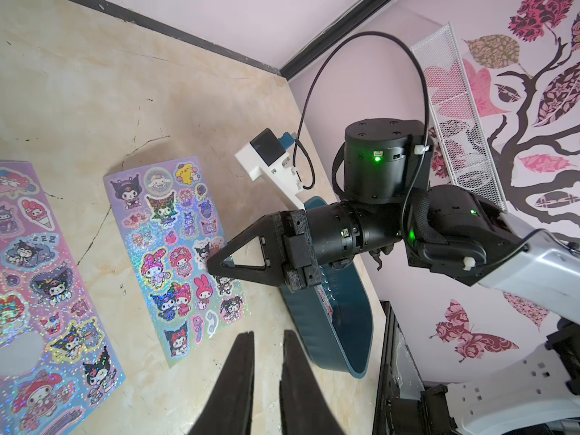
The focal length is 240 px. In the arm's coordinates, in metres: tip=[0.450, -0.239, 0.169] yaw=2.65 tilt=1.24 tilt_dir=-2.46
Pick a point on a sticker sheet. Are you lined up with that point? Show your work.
Sticker sheet: at (15, 363)
Spot straight below the gripper: (109, 364)
Gap right in the picture ≈ -0.052 m
Gap up in the picture ≈ -0.002 m
Picture right, in the arm's axes = (cos(yaw), sin(yaw)) = (cos(2.65), sin(2.65)) = (-0.882, 0.472)
Picture up, in the arm's axes = (-sin(yaw), cos(yaw)) = (-0.472, -0.882)
Move = gap right · picture right + gap up · picture up = -0.052 · (-0.882, 0.472) + (-0.002) · (-0.472, -0.882) = (0.047, -0.023) m
Goal = tip + move = (0.450, -0.239) + (0.047, -0.023) = (0.497, -0.262) m
Length of the move = √(0.047² + (-0.023)²) = 0.052 m
Lined up (within 0.02 m)? 0.052 ≥ 0.02, so no
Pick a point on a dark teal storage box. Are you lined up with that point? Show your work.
Dark teal storage box: at (337, 342)
Spot straight below the gripper: (109, 364)
Gap right in the picture ≈ 0.251 m
Gap up in the picture ≈ 0.030 m
Picture right, in the arm's axes = (cos(yaw), sin(yaw)) = (cos(2.65), sin(2.65)) = (-0.882, 0.472)
Picture up, in the arm's axes = (-sin(yaw), cos(yaw)) = (-0.472, -0.882)
Move = gap right · picture right + gap up · picture up = 0.251 · (-0.882, 0.472) + 0.030 · (-0.472, -0.882) = (-0.236, 0.092) m
Goal = tip + move = (0.450, -0.239) + (-0.236, 0.092) = (0.214, -0.147) m
Length of the move = √((-0.236)² + 0.092²) = 0.253 m
Lined up (within 0.02 m)? 0.253 ≥ 0.02, so no
